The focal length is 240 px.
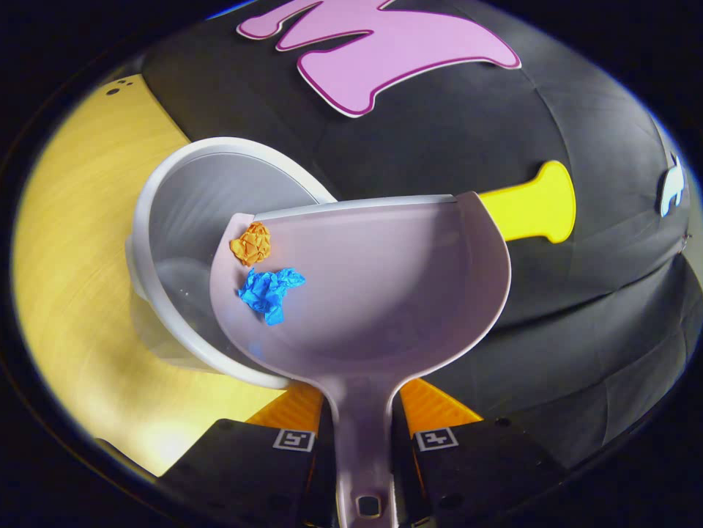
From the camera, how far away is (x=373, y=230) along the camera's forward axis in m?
0.17

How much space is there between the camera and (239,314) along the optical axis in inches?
5.26

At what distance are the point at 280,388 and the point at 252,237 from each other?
120 mm

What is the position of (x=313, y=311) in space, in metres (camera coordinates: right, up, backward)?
(-0.026, -0.036, -0.153)

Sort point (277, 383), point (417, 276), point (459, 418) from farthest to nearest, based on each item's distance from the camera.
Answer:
point (417, 276)
point (277, 383)
point (459, 418)

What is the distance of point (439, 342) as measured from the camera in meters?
0.13

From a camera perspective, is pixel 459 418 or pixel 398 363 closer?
pixel 459 418

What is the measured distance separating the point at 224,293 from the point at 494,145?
0.40 meters

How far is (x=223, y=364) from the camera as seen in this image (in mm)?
90

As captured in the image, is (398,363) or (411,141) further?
(411,141)

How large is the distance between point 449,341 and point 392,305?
4.6cm

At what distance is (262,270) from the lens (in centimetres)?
16.9

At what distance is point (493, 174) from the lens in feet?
0.97

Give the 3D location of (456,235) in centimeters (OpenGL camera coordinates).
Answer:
(7.6, 2.4, -15.8)

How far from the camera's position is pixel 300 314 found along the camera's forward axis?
0.15 meters

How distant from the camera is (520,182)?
0.926ft

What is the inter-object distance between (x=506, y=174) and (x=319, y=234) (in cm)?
32.1

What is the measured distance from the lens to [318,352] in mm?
140

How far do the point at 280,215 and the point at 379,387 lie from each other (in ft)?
0.51

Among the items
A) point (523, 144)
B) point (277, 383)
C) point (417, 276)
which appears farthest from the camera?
point (523, 144)

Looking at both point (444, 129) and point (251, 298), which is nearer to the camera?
point (251, 298)

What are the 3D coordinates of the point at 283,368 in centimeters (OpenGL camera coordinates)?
(-3.7, -6.2, -11.0)
